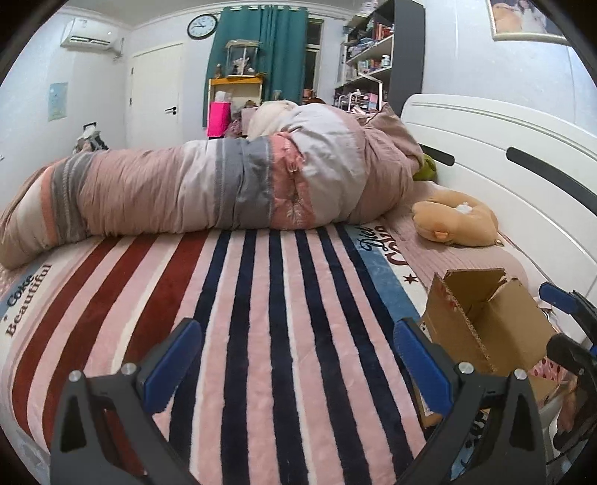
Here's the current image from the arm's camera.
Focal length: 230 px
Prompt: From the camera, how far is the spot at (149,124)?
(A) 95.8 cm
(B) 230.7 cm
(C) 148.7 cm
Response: B

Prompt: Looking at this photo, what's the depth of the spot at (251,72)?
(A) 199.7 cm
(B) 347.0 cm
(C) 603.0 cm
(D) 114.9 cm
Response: A

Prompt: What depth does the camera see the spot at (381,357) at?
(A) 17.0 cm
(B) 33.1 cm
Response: B

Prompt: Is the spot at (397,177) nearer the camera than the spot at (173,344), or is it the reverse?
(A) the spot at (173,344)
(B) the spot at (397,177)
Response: A

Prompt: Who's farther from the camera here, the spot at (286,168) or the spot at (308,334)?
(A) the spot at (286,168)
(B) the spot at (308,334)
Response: A

